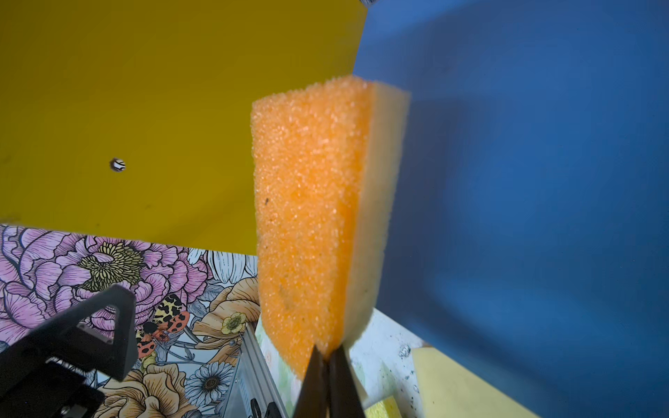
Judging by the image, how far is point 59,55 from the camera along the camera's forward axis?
10.5 cm

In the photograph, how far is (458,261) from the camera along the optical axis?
97 millimetres

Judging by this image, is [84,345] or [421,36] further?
[84,345]

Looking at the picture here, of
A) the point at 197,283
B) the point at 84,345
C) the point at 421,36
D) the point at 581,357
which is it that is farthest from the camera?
the point at 197,283

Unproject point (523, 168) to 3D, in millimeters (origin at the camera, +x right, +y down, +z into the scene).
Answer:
(71, -18, 85)

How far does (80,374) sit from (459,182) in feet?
0.909

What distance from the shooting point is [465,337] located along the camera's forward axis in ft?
0.295

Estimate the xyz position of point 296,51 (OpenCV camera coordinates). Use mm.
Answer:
(-22, -110, 162)

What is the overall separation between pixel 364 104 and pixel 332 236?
3.6 cm

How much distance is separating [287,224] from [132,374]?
0.666 m

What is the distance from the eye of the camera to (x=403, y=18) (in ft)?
0.506

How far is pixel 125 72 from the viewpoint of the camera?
117mm

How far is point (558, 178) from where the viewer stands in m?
0.077

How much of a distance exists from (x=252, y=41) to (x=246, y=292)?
560mm

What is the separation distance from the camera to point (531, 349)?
0.245ft

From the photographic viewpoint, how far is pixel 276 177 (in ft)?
0.321

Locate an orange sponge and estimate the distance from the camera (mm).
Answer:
(307, 217), 83 mm

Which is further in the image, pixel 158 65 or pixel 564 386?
pixel 158 65
